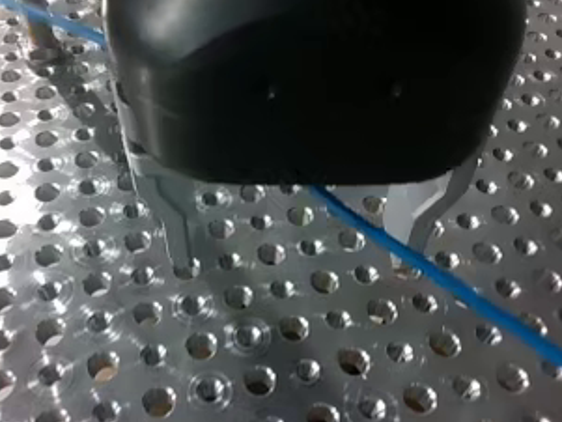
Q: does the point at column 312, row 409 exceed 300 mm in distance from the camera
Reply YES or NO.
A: NO
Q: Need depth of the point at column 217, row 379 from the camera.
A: 15.9 cm
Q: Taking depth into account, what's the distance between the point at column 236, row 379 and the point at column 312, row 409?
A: 2.3 cm
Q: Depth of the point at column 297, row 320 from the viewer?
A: 17.3 cm
